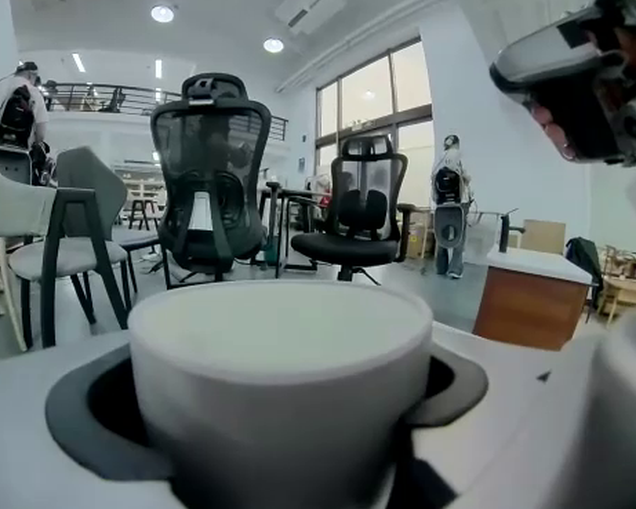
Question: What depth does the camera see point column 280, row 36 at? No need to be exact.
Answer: 11 feet.

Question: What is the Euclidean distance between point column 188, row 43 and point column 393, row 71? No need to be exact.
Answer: 17 feet.

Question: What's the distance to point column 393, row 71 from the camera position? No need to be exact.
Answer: 11 feet.

